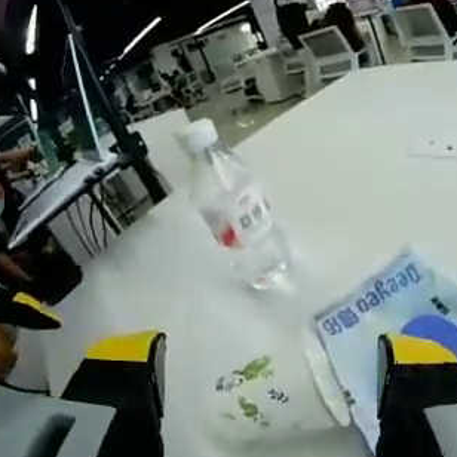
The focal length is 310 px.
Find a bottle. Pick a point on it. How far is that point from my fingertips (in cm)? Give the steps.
Where the fingertips would meet: at (294, 328), depth ~ 12.8 cm
Bottle: at (229, 201), depth ~ 26.1 cm
Ahead = object depth - fingertip depth = 26.1 - 12.8 = 13.3 cm
Right of the fingertips ~ -4.4 cm
Down from the fingertips ~ -5.5 cm
Distance = sqrt(ahead**2 + right**2 + down**2) = sqrt(13.3**2 + (-4.4)**2 + (-5.5)**2) = 15.0 cm
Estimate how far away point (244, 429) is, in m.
0.14
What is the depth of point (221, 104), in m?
5.03
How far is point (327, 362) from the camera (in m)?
0.21
